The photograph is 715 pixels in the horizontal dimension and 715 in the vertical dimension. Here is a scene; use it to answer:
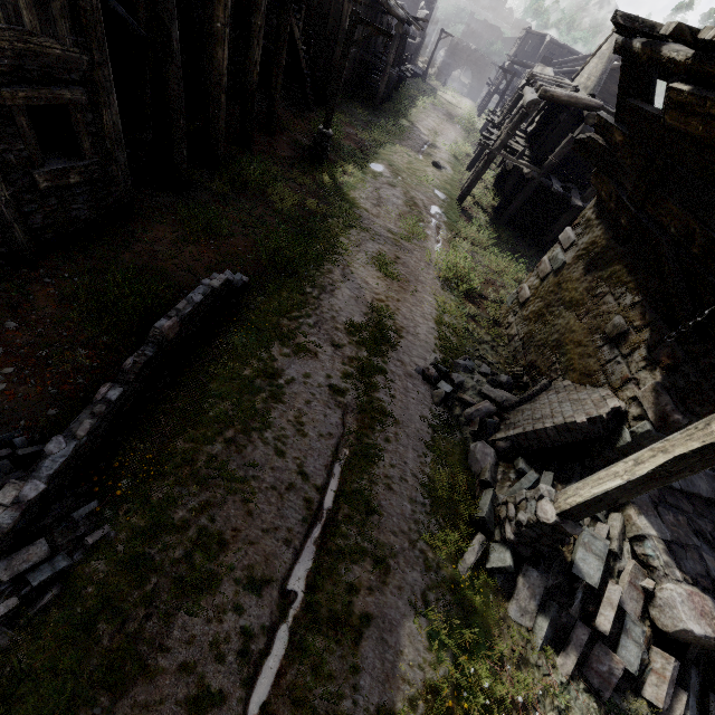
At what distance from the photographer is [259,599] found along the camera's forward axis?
3.85 metres

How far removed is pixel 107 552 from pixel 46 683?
98 cm

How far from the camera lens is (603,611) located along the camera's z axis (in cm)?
484

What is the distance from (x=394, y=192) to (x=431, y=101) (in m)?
24.5

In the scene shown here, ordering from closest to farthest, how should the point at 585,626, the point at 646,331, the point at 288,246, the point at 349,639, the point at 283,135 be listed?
1. the point at 349,639
2. the point at 585,626
3. the point at 646,331
4. the point at 288,246
5. the point at 283,135

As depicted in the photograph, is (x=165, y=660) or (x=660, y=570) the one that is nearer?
(x=165, y=660)

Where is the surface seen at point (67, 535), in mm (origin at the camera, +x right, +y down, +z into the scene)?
(-2946, 1811, 3633)

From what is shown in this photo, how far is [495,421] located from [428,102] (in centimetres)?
3534

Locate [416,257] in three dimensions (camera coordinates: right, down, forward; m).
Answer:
(1.92, -3.27, 11.68)

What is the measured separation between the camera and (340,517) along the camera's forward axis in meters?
4.81

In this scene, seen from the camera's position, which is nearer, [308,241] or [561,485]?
[561,485]

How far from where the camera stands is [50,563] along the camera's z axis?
341 cm

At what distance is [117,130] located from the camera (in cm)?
673

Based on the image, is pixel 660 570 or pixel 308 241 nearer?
pixel 660 570

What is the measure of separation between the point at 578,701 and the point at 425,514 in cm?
271

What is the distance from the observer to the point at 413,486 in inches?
217

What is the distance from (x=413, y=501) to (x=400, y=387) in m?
2.29

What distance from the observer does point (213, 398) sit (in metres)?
5.41

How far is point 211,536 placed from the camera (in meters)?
4.06

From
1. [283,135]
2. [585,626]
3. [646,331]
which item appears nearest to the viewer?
[585,626]

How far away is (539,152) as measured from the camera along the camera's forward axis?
57.8 ft

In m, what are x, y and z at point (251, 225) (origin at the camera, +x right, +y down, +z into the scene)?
(-2.84, -3.56, 9.60)

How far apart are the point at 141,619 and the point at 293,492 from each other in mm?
1965
